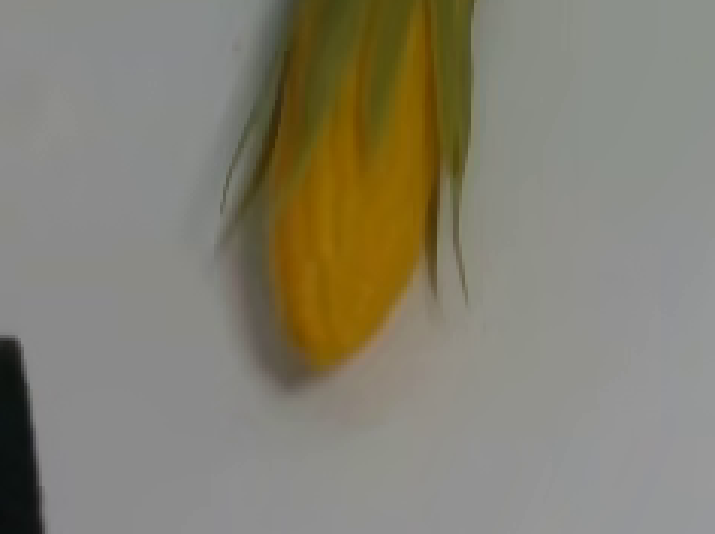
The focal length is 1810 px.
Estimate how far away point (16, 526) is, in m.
0.114
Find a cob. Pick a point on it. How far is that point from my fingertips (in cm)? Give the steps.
Where the fingertips would meet: pixel (664, 481), depth ≈ 12.0 cm
Cob: pixel (375, 49), depth ≈ 43.0 cm
Forward = object depth − fingertip depth = 43.0 − 12.0 = 31.0 cm
Right of the fingertips ≈ -5.6 cm
Down from the fingertips ≈ -2.2 cm
Straight-line distance = √(forward² + right² + down²) = √(31.0² + (-5.6)² + (-2.2)²) = 31.6 cm
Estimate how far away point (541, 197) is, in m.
0.453
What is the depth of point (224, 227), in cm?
44.8
